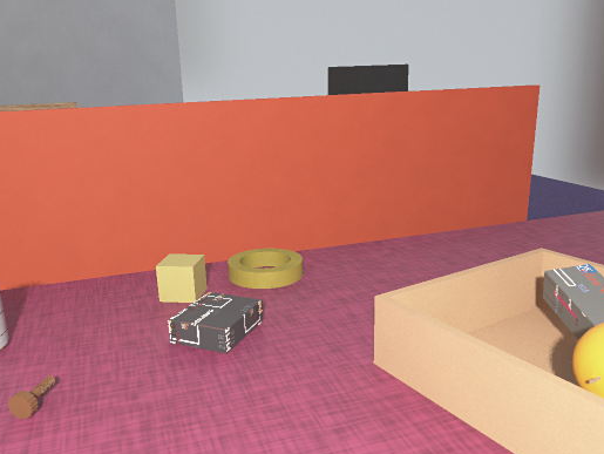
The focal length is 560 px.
Q: I'm wondering how far the surface at (251, 149) is from the block located at (181, 278). Measure in cm.
A: Approx. 49.8 cm.
Q: How far from the camera would you say the block located at (181, 278) is? Measure in cm.
A: Approx. 73.1 cm.
Q: How far is the surface at (563, 395) away from the box located at (216, 322)? Measure in cm.
A: Approx. 35.3 cm.
